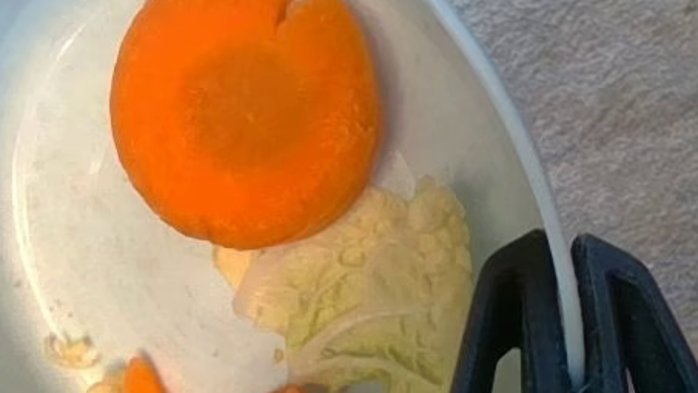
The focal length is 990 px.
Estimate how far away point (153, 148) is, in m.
0.145
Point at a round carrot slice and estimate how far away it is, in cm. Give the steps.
Pixel: (244, 83)
Opposite edges: (113, 133), (371, 69)
Size in the image = sqrt((371 - 113)^2 + (133 - 69)^2) = 266 px
Physical size: about 4.0 cm
Depth = focal length * physical size / size in the image = 990 * 4.0 / 266 = 14.9 cm
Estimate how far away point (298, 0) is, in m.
0.141
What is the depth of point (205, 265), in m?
0.157
